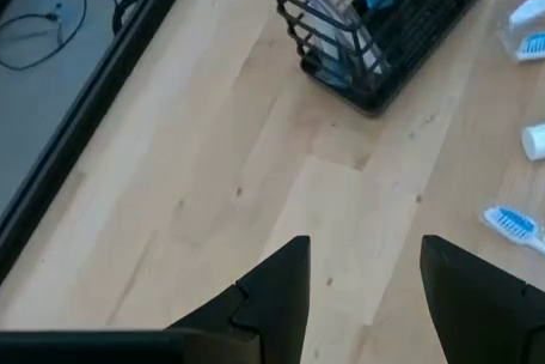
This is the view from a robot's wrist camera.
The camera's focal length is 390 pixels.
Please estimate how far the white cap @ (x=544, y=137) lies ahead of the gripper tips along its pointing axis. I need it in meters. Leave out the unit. 0.144
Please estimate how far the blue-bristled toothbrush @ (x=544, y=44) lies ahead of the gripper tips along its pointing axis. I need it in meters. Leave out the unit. 0.197
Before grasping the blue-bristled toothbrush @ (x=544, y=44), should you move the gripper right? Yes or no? yes
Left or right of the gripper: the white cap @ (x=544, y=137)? right
